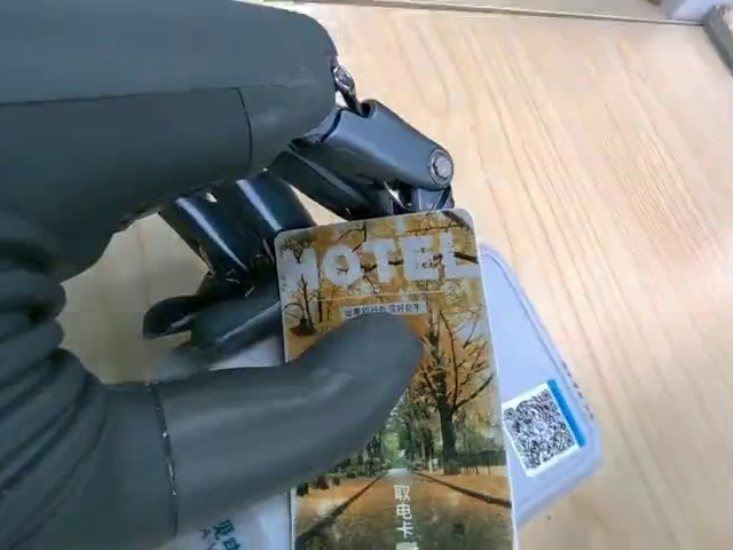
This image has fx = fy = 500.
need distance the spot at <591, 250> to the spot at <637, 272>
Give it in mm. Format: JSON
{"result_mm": 26}
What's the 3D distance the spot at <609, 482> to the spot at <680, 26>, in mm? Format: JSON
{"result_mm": 358}
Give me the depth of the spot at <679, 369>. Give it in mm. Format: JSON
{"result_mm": 204}
